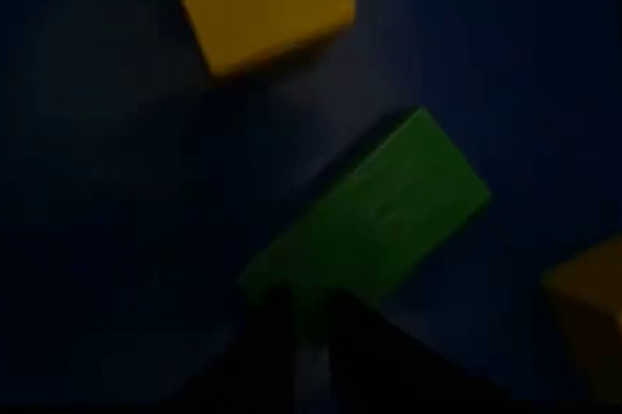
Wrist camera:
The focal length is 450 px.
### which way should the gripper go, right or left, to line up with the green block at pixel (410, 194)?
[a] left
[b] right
b

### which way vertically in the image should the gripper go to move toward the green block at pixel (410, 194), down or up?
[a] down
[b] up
b

